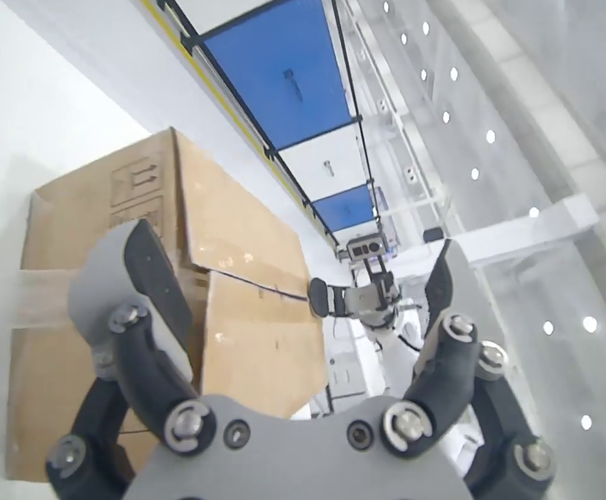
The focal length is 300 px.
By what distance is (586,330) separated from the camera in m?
4.581

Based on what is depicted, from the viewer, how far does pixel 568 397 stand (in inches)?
198.38

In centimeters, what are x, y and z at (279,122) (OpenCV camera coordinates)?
(-24.2, -132.4, 294.1)

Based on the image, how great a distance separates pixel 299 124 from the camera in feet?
9.883

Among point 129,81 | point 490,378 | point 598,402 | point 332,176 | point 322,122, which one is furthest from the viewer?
point 598,402

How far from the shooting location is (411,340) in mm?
525

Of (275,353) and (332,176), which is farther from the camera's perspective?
(332,176)

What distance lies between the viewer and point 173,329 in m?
0.093

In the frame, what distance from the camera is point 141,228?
99 millimetres

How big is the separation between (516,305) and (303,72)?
6.006 meters

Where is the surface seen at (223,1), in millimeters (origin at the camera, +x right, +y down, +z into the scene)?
(-557, -1728, 1853)

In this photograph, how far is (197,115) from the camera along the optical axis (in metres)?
1.985

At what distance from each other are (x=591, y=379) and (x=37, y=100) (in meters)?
7.029

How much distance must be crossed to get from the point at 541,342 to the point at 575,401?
107.8 centimetres

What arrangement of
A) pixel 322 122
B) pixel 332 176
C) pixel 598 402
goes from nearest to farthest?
pixel 322 122 < pixel 332 176 < pixel 598 402

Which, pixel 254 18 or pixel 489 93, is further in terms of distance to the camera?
pixel 489 93

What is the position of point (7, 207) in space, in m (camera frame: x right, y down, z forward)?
(-0.258, -0.036, 0.238)

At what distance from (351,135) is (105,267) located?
351.9 centimetres

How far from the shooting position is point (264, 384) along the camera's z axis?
250mm

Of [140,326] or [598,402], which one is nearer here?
[140,326]

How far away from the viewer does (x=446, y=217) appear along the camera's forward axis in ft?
20.692

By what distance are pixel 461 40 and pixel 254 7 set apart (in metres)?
5.266

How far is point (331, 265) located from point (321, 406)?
2.803m
